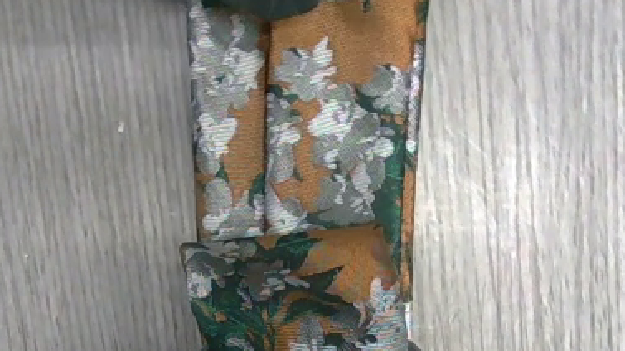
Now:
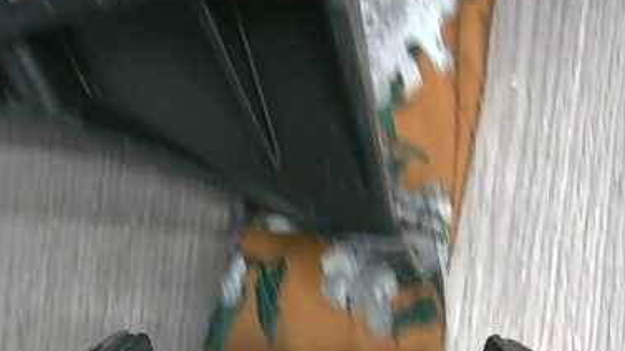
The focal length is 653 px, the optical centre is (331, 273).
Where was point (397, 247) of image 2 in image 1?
moved
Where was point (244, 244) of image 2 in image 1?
moved
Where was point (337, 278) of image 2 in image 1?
moved
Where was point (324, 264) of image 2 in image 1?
moved
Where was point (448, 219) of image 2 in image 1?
moved
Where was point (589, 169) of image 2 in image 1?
out of view
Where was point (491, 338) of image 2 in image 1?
moved
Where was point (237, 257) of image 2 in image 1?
moved
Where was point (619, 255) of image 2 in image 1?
out of view
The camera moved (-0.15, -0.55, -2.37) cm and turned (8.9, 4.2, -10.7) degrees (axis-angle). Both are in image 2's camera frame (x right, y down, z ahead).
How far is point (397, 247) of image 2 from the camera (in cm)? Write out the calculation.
Match in image 1: it moved, so can't triangulate
Depth ~ 16.5 cm
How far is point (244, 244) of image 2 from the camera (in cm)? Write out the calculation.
Match in image 1: it moved, so can't triangulate
Depth ~ 16.7 cm
